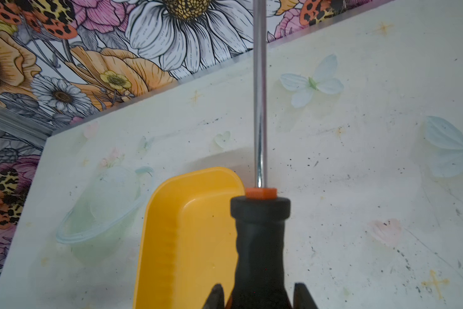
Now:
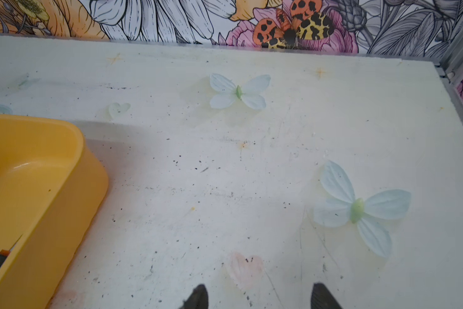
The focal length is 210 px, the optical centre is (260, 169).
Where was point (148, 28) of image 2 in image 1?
[206, 57]
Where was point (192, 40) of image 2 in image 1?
[244, 49]
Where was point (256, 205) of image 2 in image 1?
[374, 178]
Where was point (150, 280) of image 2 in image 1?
[316, 256]
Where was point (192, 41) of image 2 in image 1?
[244, 50]
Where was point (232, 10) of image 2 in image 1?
[277, 6]
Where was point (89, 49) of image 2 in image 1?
[170, 96]
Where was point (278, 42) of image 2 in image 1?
[325, 13]
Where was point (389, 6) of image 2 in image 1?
out of view
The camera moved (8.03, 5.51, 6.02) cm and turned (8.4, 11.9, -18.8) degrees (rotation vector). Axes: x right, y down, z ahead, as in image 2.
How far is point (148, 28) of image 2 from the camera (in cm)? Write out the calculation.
Same point in image 1: (206, 57)
Lens distortion: small, but non-square pixels can throw off triangulation
Depth: about 43.5 cm
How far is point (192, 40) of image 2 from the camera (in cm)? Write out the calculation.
Same point in image 1: (244, 49)
Lens distortion: small, but non-square pixels can throw off triangulation
Depth: about 44.2 cm
